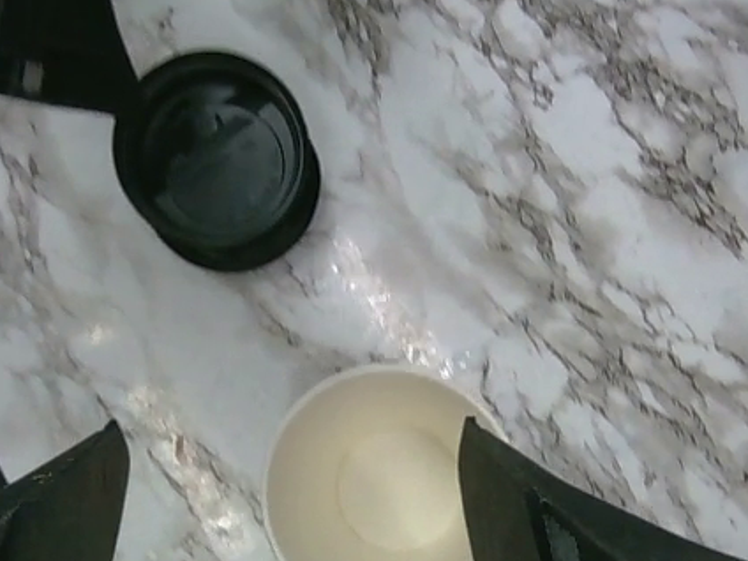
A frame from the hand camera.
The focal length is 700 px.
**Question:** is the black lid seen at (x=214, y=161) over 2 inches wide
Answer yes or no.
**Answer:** yes

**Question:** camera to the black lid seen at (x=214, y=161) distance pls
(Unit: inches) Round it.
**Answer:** 14

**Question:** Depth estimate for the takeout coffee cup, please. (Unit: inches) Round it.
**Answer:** 13

